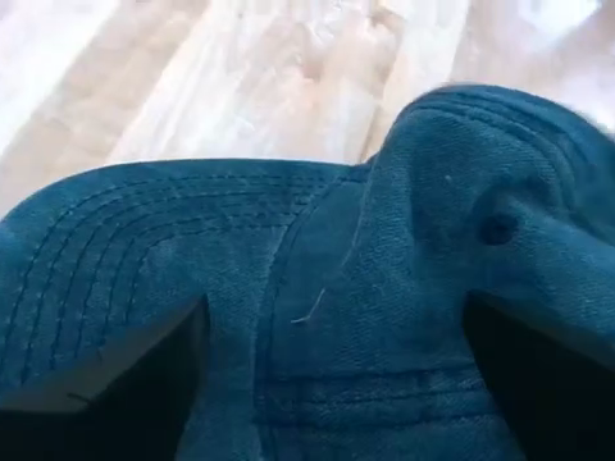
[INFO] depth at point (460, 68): 31.0 centimetres.
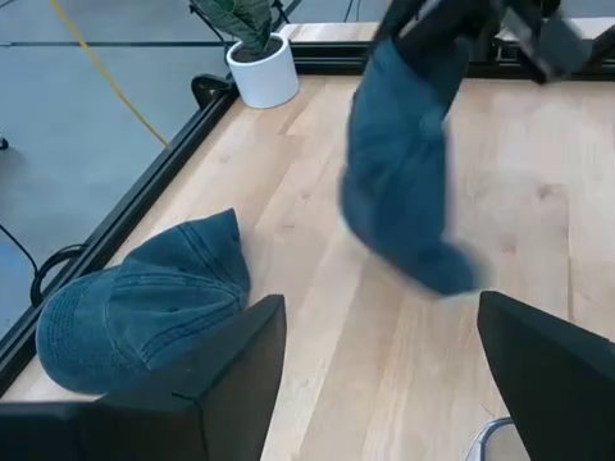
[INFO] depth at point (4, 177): 241.2 centimetres.
